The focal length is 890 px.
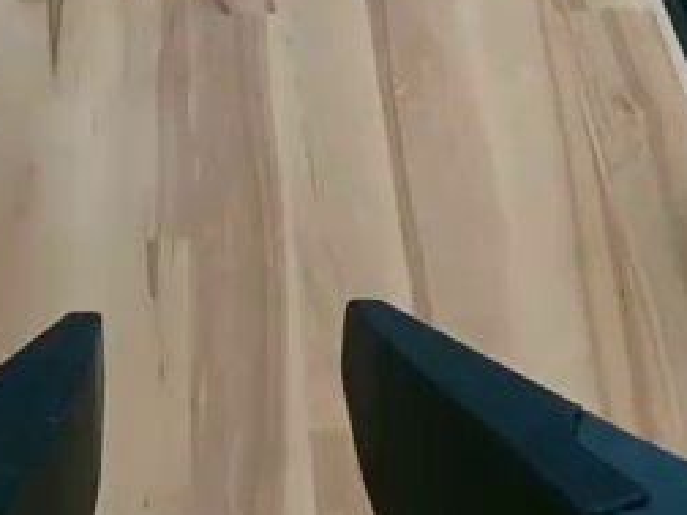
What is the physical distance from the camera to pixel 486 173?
15.82 inches

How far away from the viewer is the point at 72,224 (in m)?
0.365

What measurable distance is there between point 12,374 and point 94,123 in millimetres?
329

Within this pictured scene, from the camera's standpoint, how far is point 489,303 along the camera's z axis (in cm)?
37.3

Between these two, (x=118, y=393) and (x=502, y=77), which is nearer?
(x=118, y=393)

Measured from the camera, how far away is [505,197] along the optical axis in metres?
0.397

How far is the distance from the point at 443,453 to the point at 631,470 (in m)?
0.017

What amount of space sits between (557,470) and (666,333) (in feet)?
1.059

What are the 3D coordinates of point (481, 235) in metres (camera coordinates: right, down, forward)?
(0.054, -0.010, 0.387)

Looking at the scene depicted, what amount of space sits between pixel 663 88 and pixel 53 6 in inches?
11.39

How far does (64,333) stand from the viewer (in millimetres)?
92

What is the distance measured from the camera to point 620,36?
0.447 meters

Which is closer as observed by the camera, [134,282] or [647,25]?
[134,282]

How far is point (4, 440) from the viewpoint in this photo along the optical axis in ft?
0.221

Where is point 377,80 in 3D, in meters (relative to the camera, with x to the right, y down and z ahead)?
(0.014, -0.082, 0.419)

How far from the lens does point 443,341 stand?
0.098 metres

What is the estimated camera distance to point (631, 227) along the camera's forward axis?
397 mm

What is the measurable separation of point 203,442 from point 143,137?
142 mm

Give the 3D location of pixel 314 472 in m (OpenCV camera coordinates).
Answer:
(-0.012, 0.078, 0.331)

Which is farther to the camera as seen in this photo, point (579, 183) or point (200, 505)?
point (579, 183)
